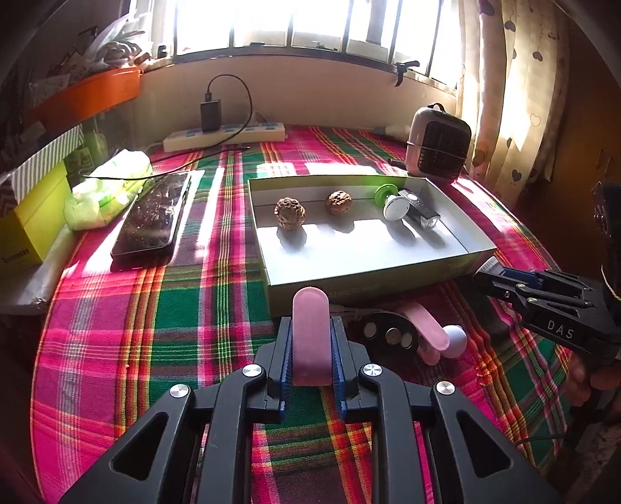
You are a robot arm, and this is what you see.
Prompt: Looking at this photo, what's the depth of the spot at pixel (474, 180)? In inches, please. Digits only.
Response: 19.2

Prompt: Looking at this photo, what's the depth of the spot at pixel (125, 342)? In inches, please. Digits only.
Response: 5.3

Prompt: Looking at this photo, what's the depth of the spot at pixel (443, 159)? In inches, please. Digits only.
Response: 13.6

Prompt: Looking at this photo, what's the depth of the spot at pixel (402, 299)? In inches, please. Digits only.
Response: 7.5

Prompt: Looking at this photo, what's the depth of the spot at pixel (256, 349)? In inches, please. Digits only.
Response: 5.9

Prompt: Looking at this photo, what's the depth of the spot at pixel (349, 375)? In inches, please. Digits only.
Response: 2.9

Prompt: Say the depth of the spot at pixel (332, 96). In inches, please. Digits only.
Response: 19.9

Prompt: How far is the spot at pixel (332, 96) from the spot at pixel (256, 349)? In inches, please. Digits only.
Response: 24.1

